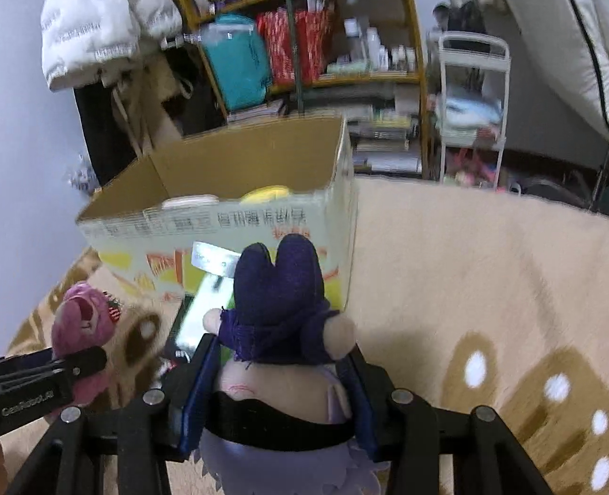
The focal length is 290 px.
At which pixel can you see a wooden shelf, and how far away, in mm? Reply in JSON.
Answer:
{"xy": [366, 78], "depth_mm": 773}

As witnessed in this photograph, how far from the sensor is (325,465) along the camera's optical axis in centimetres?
7.1

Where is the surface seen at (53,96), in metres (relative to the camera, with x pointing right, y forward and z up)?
(-0.980, 0.726, 0.643)

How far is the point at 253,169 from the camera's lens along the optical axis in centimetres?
31.4

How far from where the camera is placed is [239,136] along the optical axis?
0.291m

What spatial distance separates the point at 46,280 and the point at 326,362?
1.324m

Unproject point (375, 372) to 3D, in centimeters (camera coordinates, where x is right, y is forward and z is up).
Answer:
(2.4, 8.9, -4.1)

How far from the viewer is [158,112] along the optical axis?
0.877 metres

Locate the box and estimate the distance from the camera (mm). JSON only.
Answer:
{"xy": [231, 188], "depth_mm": 336}

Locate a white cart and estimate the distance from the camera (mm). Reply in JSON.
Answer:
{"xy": [473, 108], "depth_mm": 650}

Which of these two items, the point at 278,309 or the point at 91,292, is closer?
the point at 278,309

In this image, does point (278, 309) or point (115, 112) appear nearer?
point (278, 309)

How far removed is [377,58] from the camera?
788 mm

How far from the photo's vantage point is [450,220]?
0.294 m

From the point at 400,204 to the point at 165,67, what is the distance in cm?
99.1

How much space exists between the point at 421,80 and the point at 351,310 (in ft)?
2.664

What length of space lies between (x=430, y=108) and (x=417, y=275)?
0.731 metres

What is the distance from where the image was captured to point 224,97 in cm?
88.4

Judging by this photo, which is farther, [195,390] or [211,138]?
[211,138]

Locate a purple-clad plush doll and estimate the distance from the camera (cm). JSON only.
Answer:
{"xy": [279, 325], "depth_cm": 9.0}

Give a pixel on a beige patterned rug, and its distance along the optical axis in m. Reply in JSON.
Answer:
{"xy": [491, 307], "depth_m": 0.210}

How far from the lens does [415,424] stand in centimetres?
6.2
